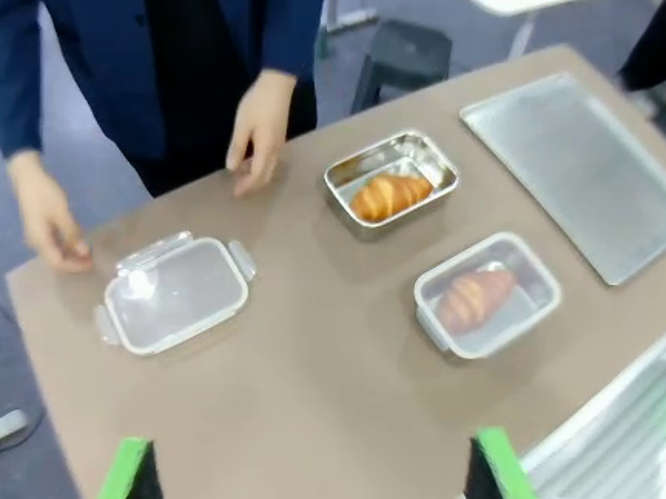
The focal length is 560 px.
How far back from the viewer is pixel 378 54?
1.763m

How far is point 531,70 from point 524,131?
195 mm

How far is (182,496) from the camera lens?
616mm

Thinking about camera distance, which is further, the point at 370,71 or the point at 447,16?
the point at 447,16

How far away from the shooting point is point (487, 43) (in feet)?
8.308

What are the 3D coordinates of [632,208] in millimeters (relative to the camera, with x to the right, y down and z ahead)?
(531, -80, 896)

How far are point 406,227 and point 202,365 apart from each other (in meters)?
0.362

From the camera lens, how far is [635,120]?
40.20 inches

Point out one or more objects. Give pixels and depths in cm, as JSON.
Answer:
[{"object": "loose lid", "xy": [173, 293], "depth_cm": 75.1}, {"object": "croissant", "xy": [389, 194], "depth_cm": 81.1}]

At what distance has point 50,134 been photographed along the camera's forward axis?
2.047m

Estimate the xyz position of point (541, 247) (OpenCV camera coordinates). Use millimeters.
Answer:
(328, -7, 839)

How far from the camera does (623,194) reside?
0.909 meters

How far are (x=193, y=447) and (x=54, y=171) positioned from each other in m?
1.674

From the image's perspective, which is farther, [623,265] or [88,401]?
[623,265]

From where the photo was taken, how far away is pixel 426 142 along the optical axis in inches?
33.85

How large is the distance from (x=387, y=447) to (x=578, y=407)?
0.913ft

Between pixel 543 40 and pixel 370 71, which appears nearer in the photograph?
pixel 370 71

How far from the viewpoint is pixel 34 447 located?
1452mm
